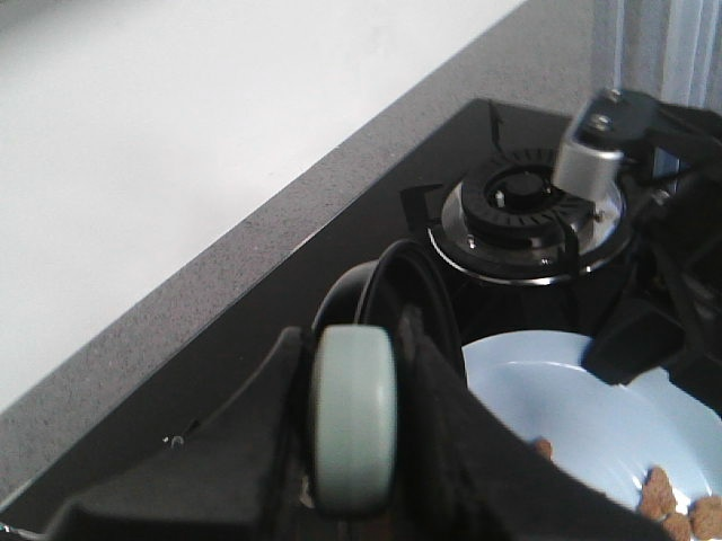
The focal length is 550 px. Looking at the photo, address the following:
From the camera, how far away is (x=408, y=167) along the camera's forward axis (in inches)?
24.59

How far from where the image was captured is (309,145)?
2.145 feet

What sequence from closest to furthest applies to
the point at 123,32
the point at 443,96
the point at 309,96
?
1. the point at 123,32
2. the point at 309,96
3. the point at 443,96

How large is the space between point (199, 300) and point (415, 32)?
42.9 cm

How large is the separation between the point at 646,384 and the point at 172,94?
1.464ft

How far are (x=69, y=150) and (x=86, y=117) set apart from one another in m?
0.031

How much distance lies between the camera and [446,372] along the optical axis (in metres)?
0.100

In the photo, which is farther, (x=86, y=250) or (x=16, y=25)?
(x=86, y=250)

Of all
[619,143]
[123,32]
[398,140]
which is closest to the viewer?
[619,143]

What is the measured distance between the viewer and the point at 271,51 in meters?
0.570

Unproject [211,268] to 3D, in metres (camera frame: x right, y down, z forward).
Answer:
(-0.159, 0.025, 0.586)

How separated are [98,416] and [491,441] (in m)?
0.484

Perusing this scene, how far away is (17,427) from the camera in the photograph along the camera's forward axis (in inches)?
19.41

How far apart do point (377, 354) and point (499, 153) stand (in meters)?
0.471

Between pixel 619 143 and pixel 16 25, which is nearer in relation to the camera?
pixel 619 143

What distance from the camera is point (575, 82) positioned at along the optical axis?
0.664 meters

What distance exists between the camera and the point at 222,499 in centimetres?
5.9

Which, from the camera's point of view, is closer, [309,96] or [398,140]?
[309,96]

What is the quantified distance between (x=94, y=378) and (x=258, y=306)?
0.534ft

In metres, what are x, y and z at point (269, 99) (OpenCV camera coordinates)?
(-0.099, -0.155, 0.589)

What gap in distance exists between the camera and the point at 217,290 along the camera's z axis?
55.9 cm

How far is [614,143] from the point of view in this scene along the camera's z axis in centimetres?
21.6

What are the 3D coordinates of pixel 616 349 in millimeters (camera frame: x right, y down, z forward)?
(132, 54, 290)
